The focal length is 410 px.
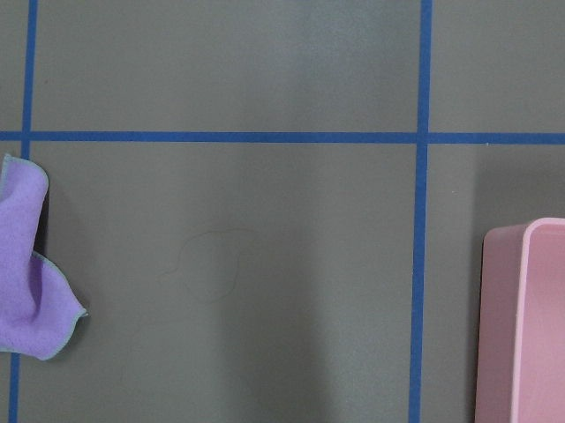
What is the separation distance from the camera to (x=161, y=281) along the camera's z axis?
40.6cm

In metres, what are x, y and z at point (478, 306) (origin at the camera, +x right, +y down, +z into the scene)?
(0.174, 0.086, 0.366)

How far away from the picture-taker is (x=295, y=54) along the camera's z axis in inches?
15.39

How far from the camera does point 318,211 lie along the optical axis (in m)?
0.386

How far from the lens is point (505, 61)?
1.197ft

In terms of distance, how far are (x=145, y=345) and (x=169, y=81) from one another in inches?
10.42

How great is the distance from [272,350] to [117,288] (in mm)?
167

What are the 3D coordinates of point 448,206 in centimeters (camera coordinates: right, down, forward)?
(14.9, -0.3, 37.0)

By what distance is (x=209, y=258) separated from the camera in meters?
0.400

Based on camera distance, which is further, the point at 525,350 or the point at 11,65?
the point at 11,65

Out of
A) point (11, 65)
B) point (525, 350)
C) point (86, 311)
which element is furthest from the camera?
point (11, 65)

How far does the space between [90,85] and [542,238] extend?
0.457 meters

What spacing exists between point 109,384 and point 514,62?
0.494 meters

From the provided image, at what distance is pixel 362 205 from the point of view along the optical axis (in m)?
0.381

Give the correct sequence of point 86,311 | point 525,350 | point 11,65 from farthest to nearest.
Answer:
point 11,65
point 86,311
point 525,350

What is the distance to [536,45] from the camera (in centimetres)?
36.1

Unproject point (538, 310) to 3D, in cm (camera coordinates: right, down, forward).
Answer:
(22.4, 8.8, 35.8)

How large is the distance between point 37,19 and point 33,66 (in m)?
0.050

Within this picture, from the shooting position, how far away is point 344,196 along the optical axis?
38.3cm

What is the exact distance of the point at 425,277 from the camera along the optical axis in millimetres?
372

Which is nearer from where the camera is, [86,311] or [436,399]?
[436,399]

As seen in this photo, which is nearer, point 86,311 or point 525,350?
point 525,350

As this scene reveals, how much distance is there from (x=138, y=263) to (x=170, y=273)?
0.117ft
